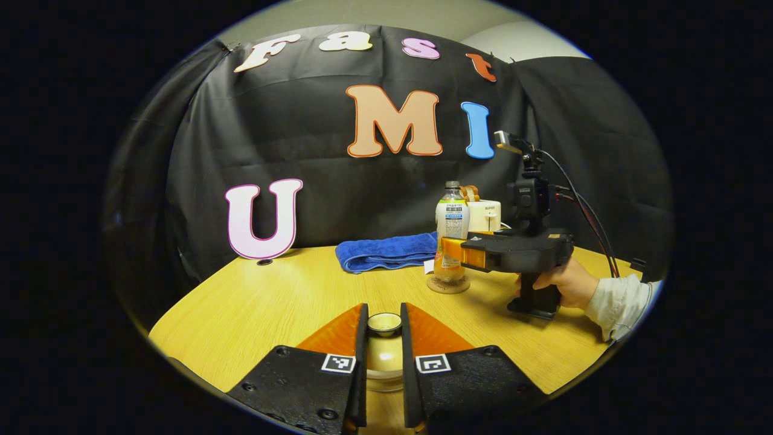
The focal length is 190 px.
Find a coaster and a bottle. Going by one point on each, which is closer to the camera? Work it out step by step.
Coaster: pixel (449, 287), depth ≈ 33.0 cm
Bottle: pixel (452, 210), depth ≈ 28.0 cm
Compare the depths: 28.0 < 33.0
Closer: bottle
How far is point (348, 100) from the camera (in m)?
0.54
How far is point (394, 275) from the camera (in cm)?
41.9
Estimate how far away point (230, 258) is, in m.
0.55
